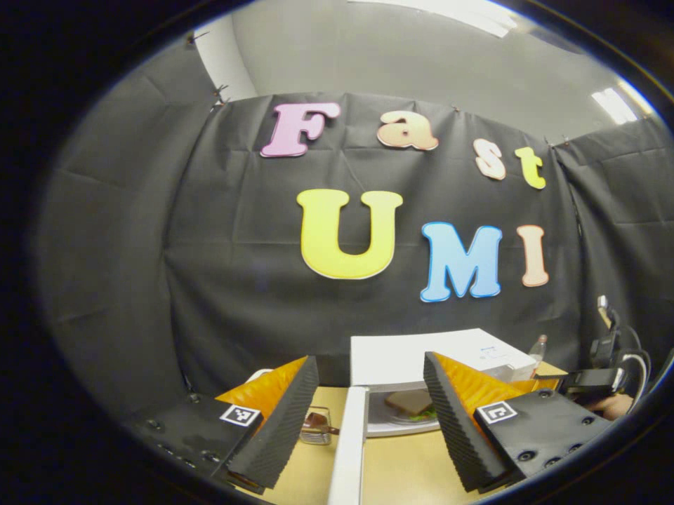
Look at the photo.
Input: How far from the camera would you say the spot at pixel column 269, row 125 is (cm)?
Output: 78.0 cm
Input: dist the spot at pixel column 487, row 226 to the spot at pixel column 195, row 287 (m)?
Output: 1.110 m
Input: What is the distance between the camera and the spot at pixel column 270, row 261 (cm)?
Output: 69.2 cm
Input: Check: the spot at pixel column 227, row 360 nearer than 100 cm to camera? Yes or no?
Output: yes
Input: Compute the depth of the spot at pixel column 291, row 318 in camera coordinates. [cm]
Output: 66.9 cm
